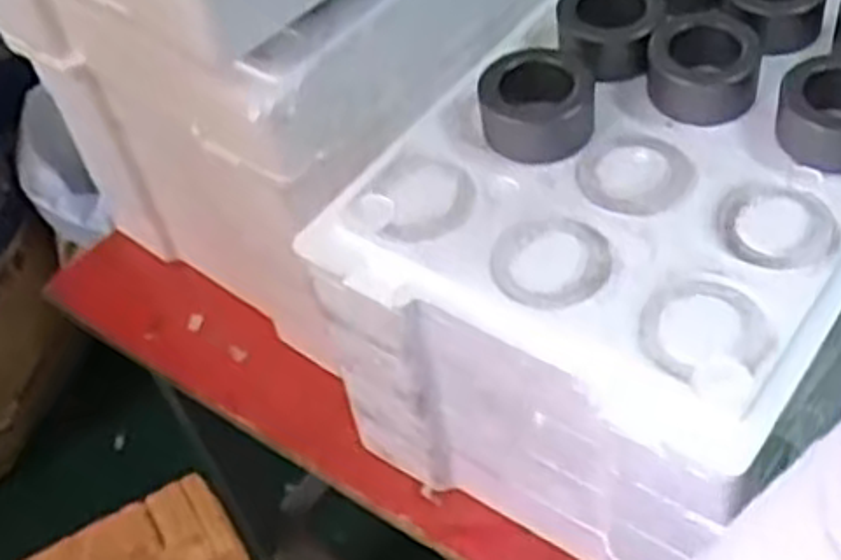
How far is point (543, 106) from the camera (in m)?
0.607
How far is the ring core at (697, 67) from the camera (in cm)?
65.6
